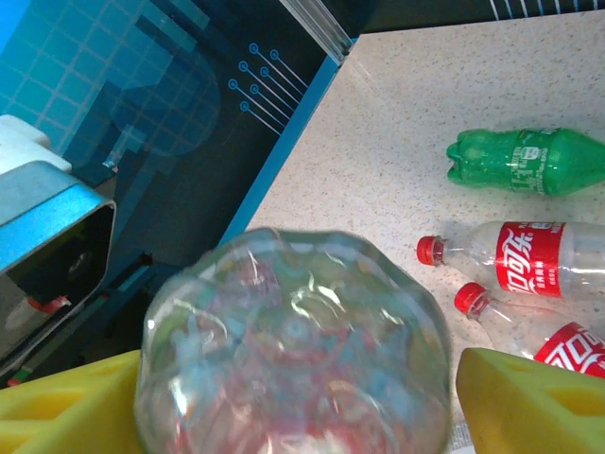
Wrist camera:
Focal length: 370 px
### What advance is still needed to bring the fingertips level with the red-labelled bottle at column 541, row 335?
around 138 mm

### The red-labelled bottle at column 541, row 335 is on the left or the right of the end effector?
right

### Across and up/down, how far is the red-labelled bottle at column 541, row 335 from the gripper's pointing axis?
right: 171 mm / down: 114 mm

